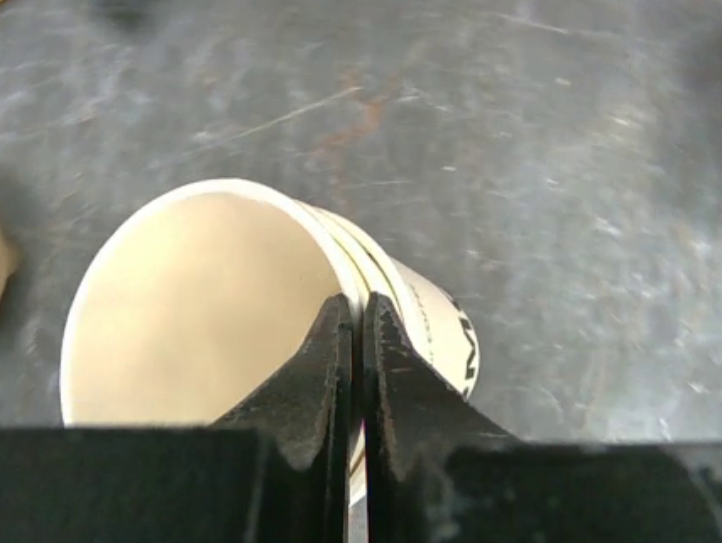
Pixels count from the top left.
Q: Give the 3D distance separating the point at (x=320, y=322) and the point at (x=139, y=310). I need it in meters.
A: 0.081 m.
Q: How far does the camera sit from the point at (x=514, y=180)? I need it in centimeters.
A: 29.5 cm.
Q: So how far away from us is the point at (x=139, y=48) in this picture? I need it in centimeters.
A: 32.7 cm.
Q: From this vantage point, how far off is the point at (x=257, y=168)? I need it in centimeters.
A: 31.7 cm.
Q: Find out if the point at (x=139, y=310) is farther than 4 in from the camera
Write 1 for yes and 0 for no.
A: 1
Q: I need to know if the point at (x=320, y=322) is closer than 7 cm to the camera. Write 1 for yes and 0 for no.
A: 0
